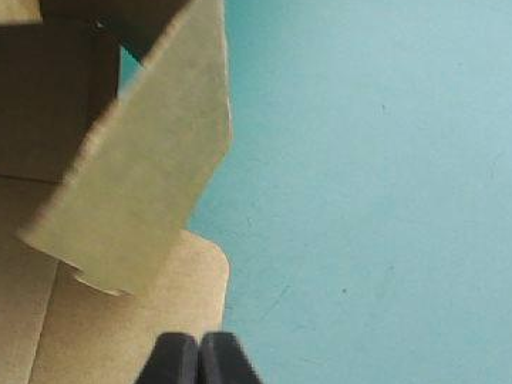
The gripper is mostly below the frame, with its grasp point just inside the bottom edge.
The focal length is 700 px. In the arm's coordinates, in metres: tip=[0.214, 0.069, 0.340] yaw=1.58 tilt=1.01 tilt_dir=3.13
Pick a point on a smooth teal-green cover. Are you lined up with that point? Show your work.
Smooth teal-green cover: at (420, 245)
Spot straight below the gripper: below the picture
Offset right in the picture: about 0.161 m
Offset up in the picture: about 0.210 m
Picture right, in the arm's axes = (cos(yaw), sin(yaw)) = (cos(1.58), sin(1.58)) = (-0.009, 1.000)
Picture up, in the arm's axes = (-sin(yaw), cos(yaw)) = (-1.000, -0.009)
Move = offset right * picture right + offset up * picture up = 0.161 * (-0.009, 1.000) + 0.210 * (-1.000, -0.009) = (-0.211, 0.159) m
Target = tip + move = (0.214, 0.069) + (-0.211, 0.159) = (0.003, 0.228) m
Length of the move = sqrt((-0.211)^2 + 0.159^2) = 0.264 m
Lined up (within 0.02 m)? 0.264 >= 0.02, so no
